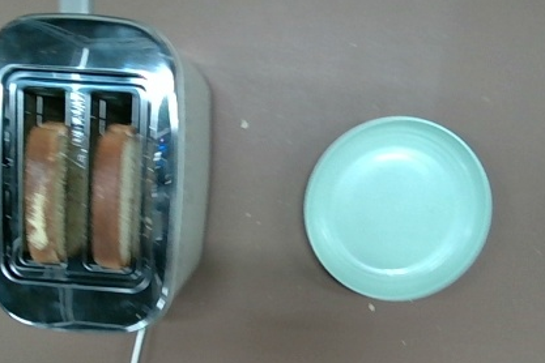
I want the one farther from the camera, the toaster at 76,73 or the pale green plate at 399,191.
The pale green plate.
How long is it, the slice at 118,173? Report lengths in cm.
Approx. 10.5 centimetres.
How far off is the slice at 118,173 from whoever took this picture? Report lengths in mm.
Approx. 351 millimetres.
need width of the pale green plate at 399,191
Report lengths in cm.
Approx. 19.8 centimetres.
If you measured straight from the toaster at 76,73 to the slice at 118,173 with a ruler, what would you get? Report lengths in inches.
Approx. 3.5 inches.
